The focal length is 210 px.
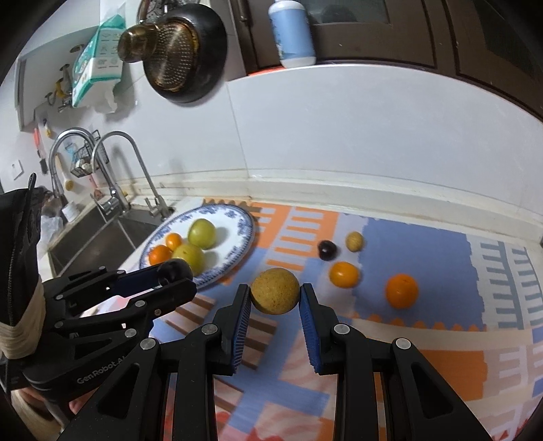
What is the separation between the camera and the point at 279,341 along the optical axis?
0.661ft

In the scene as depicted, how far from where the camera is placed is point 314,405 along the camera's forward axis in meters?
0.141

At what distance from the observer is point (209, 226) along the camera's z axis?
12.57 inches

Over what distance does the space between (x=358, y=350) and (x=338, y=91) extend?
1.062ft

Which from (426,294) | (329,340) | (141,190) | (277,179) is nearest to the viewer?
(329,340)

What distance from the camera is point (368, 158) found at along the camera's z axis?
30.3 centimetres

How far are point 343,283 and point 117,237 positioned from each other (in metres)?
0.588

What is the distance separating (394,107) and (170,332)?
44.1 centimetres

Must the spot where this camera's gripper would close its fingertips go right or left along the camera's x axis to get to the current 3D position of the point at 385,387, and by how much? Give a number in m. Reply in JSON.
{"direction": "right", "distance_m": 0.042}

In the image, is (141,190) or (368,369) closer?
(368,369)

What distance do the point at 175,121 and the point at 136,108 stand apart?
170mm

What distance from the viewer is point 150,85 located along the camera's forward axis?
344 mm

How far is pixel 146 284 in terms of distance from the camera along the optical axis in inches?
5.76

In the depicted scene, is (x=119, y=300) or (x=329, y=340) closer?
(x=329, y=340)

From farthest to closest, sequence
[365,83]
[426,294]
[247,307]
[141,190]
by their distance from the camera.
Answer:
[141,190]
[365,83]
[426,294]
[247,307]

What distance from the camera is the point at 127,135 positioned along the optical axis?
33.3cm

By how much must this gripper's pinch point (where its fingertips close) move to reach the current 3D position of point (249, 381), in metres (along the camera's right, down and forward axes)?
(-0.026, 0.111, 0.040)

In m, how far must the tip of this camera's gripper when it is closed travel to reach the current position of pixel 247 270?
0.164

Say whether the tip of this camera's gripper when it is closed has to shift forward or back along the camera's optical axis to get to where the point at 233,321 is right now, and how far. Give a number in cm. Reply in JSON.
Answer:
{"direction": "back", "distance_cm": 4.3}

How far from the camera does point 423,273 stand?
22.4 centimetres

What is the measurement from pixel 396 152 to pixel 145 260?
46.7 cm

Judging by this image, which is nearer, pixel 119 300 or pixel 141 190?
pixel 119 300

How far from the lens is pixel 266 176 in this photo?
16.13 inches

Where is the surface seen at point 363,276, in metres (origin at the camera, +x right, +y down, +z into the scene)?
(0.113, 0.055, 0.245)

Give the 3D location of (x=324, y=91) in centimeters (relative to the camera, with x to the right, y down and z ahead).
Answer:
(7.6, -21.6, 25.9)

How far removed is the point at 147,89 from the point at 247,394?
620 millimetres

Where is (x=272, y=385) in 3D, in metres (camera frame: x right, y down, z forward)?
(-0.002, 0.148, 0.164)
